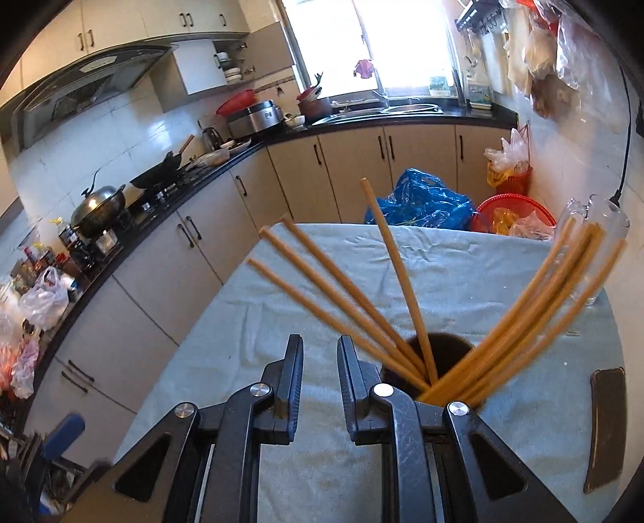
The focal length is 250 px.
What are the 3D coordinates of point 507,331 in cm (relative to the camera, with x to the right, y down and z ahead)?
(12.2, 3.5, 12.2)

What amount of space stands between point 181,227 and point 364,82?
157.8 centimetres

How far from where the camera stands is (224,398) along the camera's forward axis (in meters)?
0.280

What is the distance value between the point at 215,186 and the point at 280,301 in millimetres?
971

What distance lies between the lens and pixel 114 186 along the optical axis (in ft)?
3.203

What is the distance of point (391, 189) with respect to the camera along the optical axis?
129.9cm

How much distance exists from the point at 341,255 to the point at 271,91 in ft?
6.112

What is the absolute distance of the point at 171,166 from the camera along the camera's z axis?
3.285ft

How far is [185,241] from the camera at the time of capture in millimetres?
981

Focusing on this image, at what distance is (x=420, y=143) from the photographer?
104.3 cm

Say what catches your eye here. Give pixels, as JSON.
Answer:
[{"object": "clear glass jug", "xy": [611, 216]}, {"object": "chopsticks", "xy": [354, 293]}]

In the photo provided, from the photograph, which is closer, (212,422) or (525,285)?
(212,422)

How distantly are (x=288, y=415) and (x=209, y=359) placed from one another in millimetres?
315

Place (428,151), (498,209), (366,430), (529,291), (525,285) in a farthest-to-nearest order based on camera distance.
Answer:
1. (428,151)
2. (498,209)
3. (525,285)
4. (529,291)
5. (366,430)

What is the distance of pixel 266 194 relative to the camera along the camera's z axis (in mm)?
1457

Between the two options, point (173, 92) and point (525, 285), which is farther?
point (173, 92)

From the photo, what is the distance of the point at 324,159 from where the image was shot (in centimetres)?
131.9

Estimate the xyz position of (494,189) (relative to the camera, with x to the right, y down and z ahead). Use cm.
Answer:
(95.3, -47.7, 101.4)
